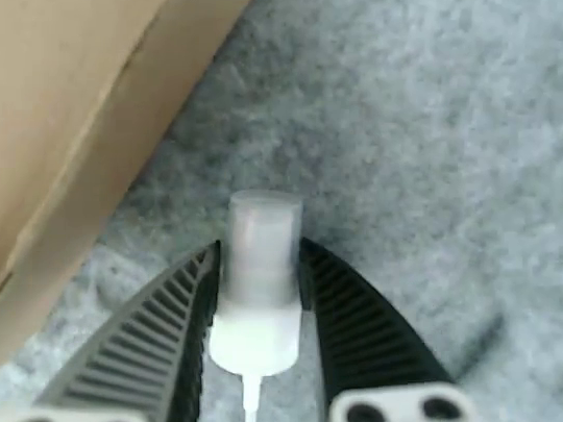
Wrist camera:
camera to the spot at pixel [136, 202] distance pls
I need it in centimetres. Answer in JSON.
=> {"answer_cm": 13.7}
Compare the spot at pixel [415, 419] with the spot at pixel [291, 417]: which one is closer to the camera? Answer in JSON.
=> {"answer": "spot at pixel [415, 419]"}
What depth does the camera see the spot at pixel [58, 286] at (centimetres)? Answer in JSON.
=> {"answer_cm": 13.6}
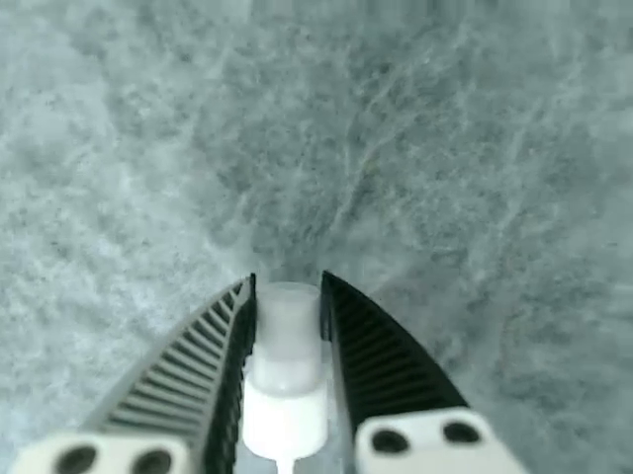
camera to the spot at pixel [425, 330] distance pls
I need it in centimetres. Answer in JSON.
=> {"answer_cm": 13.5}
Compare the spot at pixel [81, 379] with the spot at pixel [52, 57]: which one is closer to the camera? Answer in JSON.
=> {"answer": "spot at pixel [52, 57]"}
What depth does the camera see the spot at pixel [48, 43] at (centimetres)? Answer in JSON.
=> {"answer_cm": 11.7}
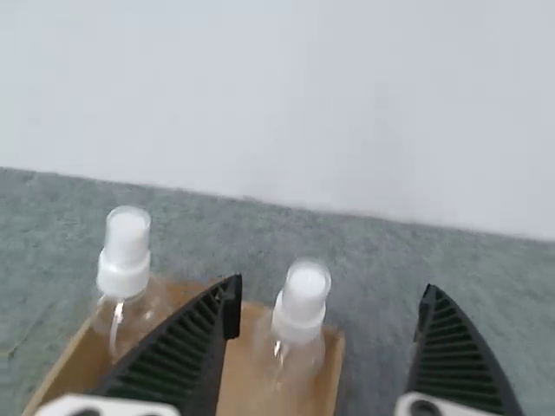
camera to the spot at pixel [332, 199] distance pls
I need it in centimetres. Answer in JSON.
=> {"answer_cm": 45.0}
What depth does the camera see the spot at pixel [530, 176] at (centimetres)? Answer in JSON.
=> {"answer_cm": 40.9}
